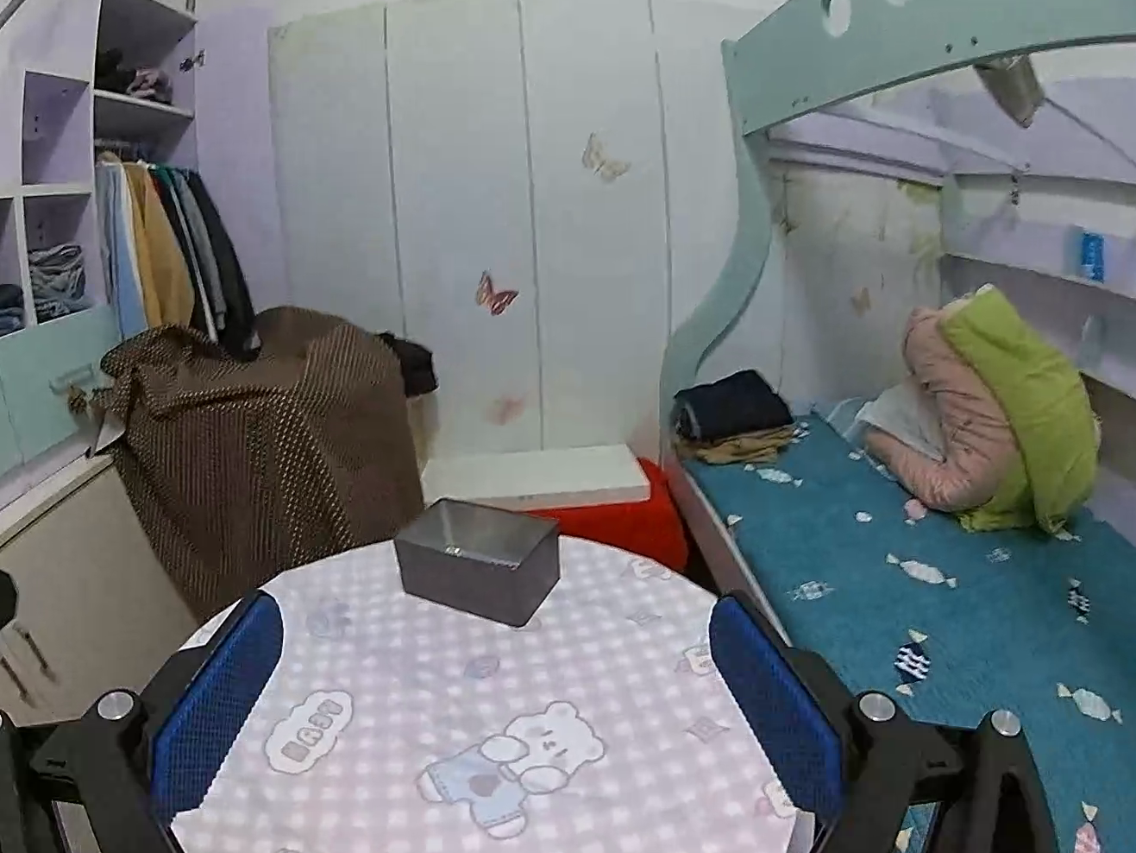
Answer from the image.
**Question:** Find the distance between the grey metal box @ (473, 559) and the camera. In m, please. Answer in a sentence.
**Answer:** In camera coordinates, the grey metal box @ (473, 559) has a depth of 0.472 meters.

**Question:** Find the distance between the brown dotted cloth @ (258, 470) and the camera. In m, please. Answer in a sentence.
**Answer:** In camera coordinates, the brown dotted cloth @ (258, 470) has a depth of 0.880 meters.

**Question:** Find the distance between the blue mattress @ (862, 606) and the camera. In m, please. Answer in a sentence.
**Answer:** In camera coordinates, the blue mattress @ (862, 606) has a depth of 0.763 meters.

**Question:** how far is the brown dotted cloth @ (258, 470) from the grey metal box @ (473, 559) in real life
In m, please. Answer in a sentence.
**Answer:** In the real scene, the grey metal box @ (473, 559) and the brown dotted cloth @ (258, 470) are separated by 0.575 meters, point to point.

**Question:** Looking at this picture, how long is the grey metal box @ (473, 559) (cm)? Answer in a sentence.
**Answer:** A ruler laid along the grey metal box @ (473, 559) would read about 16.8 centimeters.

